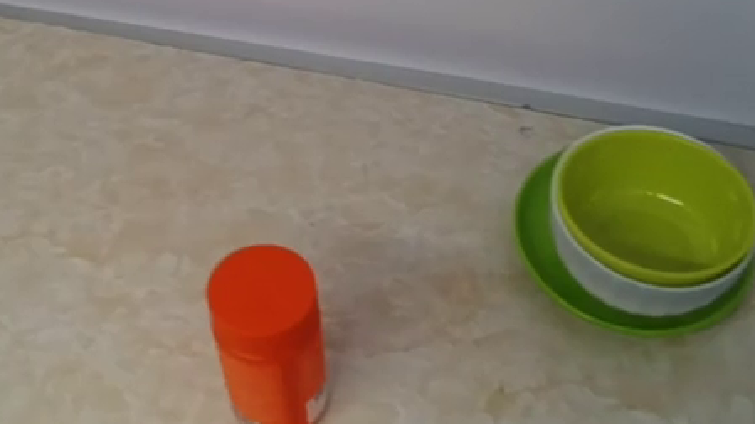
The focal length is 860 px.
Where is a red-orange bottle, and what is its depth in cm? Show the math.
Location: (259, 291)
Edges: (219, 350), (320, 332)
Size in the image = √((320 - 219)² + (350 - 332)²) = 103 px
Real size ≈ 4.8 cm
Depth = focal length × real size / size in the image = 860 × 4.8 / 103 = 40.1 cm
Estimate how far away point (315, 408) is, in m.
0.428
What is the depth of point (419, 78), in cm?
65.4
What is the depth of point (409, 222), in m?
0.541
